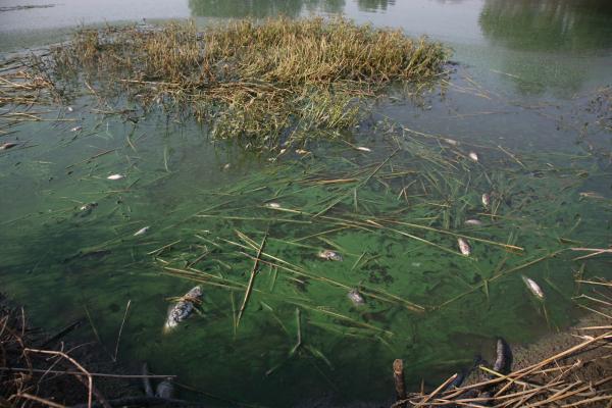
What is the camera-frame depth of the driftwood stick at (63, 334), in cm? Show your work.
Edge pixels: (41, 347), (82, 320)
True size across the line of sight ≈ 27.8 cm
Apparent size = √((82 − 41)² + (347 − 320)²) = 49 px
Focal length ≈ 390 px
Depth = focal length × true size / apparent size = 390 × 27.8 / 49 = 221.3 cm
